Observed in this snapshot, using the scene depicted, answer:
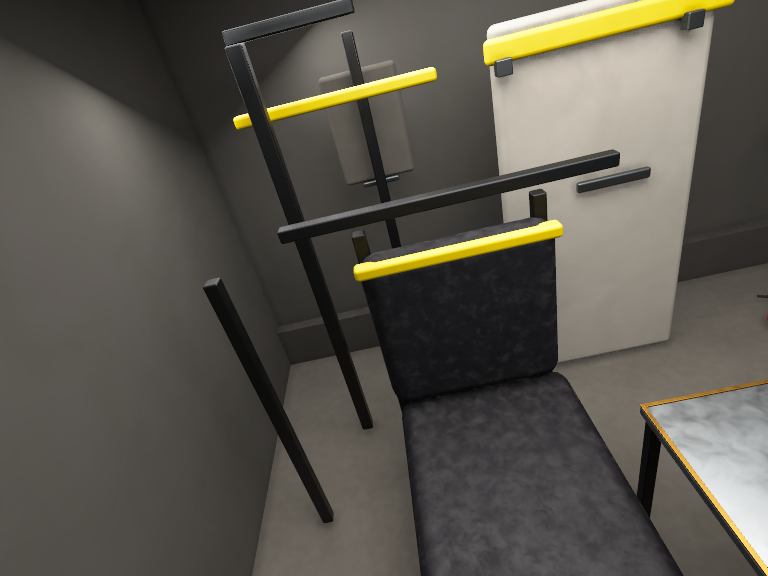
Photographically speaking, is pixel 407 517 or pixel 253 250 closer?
pixel 407 517

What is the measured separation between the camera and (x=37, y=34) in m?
1.352

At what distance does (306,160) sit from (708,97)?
2.194 metres

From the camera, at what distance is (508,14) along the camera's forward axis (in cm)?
215.5

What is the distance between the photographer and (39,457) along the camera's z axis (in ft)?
3.444

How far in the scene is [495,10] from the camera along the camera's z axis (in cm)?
214.3

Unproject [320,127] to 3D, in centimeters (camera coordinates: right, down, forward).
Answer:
(-33.6, -85.0, 237.2)

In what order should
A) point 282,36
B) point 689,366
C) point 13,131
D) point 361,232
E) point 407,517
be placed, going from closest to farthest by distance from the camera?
1. point 13,131
2. point 361,232
3. point 407,517
4. point 282,36
5. point 689,366

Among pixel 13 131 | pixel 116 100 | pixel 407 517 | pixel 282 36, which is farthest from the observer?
pixel 282 36

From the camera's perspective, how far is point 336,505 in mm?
2108

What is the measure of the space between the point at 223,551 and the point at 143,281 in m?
1.081

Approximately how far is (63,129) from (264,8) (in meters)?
1.165

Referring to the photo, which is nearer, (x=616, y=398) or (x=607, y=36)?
(x=607, y=36)

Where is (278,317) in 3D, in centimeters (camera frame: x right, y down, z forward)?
(-70.1, 19.6, 297.4)

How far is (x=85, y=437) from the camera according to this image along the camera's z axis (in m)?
1.196

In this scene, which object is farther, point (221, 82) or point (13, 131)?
point (221, 82)

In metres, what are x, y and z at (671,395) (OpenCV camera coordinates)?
(1.418, 0.530, 2.207)

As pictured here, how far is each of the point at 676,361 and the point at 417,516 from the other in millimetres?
1729

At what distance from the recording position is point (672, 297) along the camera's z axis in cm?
233.9

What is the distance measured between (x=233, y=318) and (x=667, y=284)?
2120 mm

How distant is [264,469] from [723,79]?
3142mm

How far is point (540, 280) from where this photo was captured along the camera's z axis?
1581 millimetres

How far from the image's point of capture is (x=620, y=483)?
1.421 meters
